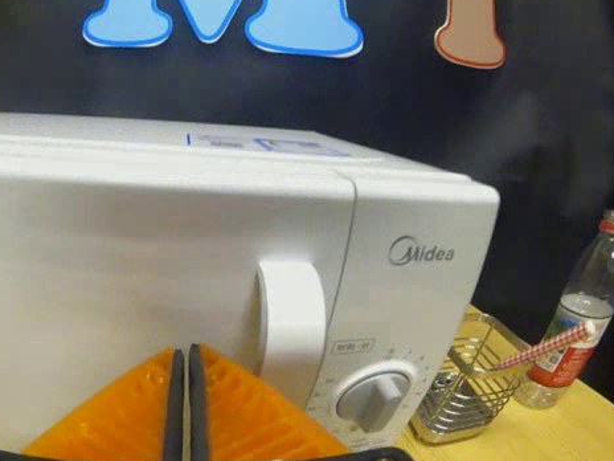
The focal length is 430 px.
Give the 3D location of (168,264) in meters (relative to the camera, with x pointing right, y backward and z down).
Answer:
(-0.046, -0.140, 0.014)

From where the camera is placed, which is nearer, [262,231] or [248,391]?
[248,391]

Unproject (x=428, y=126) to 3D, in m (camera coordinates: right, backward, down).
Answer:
(0.171, -0.563, -0.154)

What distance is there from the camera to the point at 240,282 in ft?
0.492

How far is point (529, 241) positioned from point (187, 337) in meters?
0.670

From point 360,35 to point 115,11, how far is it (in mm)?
299

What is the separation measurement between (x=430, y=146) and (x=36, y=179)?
1.761 feet

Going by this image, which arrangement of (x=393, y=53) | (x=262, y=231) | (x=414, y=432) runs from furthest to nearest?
(x=393, y=53) → (x=414, y=432) → (x=262, y=231)

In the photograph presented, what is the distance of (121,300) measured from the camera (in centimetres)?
14.0

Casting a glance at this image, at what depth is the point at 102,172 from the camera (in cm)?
12.4

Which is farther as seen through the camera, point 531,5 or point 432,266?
point 531,5

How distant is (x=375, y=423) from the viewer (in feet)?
0.592

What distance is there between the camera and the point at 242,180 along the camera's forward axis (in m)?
0.139

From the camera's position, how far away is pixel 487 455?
11.84 inches

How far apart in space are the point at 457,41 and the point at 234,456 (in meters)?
0.616

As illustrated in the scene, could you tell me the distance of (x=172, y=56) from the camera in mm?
439

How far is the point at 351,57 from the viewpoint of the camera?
493mm

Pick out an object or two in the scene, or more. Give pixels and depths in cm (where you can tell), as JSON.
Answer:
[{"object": "door handle", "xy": [291, 317], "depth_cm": 13.7}, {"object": "wire basket", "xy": [463, 395]}, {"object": "microwave", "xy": [114, 269], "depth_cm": 13.6}, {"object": "clear plastic bottle", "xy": [581, 310]}, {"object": "red-and-white striped straw", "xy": [543, 349]}]
